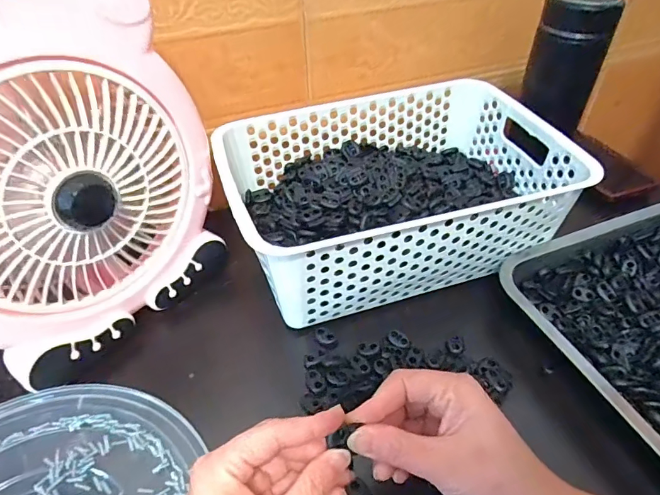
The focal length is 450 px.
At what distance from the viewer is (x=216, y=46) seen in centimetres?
46.0

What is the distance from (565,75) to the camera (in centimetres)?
49.7

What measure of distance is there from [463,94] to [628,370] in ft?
1.11

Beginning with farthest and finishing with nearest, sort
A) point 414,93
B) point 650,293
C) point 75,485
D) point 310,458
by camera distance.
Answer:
1. point 414,93
2. point 650,293
3. point 75,485
4. point 310,458

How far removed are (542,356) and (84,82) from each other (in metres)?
0.41

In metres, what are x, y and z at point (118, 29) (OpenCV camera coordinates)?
(-0.156, -0.160, 0.334)

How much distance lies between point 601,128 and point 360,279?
82.1 centimetres

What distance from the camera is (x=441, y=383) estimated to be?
10.50 inches

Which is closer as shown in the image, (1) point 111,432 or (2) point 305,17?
(1) point 111,432

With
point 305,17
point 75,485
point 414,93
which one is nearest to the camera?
point 75,485

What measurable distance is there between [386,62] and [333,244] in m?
0.31

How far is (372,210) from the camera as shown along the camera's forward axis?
43.0 centimetres

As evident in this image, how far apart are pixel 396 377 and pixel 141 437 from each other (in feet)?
0.65

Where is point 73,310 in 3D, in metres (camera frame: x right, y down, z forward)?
(-0.206, 0.050, 0.364)

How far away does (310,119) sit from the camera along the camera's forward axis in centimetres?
49.9

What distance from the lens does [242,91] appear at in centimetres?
49.5

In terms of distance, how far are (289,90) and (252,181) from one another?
0.11 meters

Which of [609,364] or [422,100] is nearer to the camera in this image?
[609,364]

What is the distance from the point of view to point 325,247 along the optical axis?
13.34 inches

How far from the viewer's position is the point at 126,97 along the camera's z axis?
13.74 inches

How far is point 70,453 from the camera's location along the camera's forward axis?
0.33 m

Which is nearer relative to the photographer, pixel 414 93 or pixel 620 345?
pixel 620 345

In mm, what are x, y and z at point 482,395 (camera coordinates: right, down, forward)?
(88, 85, 262)
